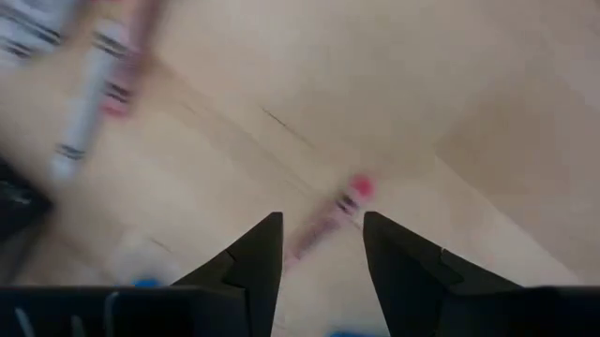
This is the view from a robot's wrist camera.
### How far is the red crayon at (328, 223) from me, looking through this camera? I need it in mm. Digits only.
141

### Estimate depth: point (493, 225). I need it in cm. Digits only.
12.5

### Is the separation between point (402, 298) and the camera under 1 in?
nope

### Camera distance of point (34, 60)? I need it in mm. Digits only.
143

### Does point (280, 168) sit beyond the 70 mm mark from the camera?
yep

